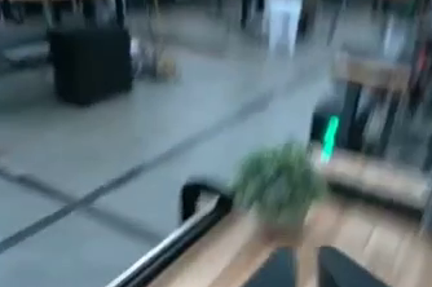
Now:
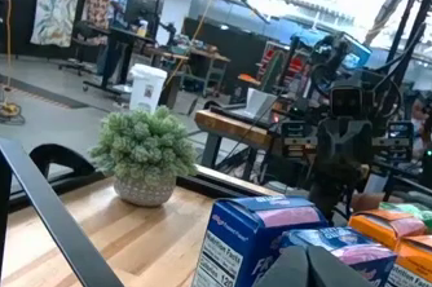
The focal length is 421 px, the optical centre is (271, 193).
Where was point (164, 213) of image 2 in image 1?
[301, 239]
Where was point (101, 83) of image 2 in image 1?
[240, 24]
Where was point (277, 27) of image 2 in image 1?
out of view
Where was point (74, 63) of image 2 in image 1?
[214, 9]
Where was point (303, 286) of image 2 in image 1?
on the gripper
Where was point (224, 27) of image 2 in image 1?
out of view
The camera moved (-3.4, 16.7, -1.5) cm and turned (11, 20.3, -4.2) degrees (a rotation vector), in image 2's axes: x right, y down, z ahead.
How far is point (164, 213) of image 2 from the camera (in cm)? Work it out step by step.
In image 1: (301, 239)
Lens distortion: small
Corrected for the turn = (301, 239) rotated by (-11, -20.3, 4.2) degrees = (139, 325)
Parallax in y = 325 - 213 = 112 px
Pixels from centre = 325 - 193 = 132 px
Depth = (focal length · move down - pixels from centre · move ahead) / parallax = (421 · 16.7 - 132 · (-1.5)) / 112 = (7030.7 - (-198)) / 112 = 7228.7 / 112 = 64.5 cm
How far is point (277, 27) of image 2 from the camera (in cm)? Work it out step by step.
In image 1: out of view, so can't triangulate
Depth by eye ≈ 506.1 cm
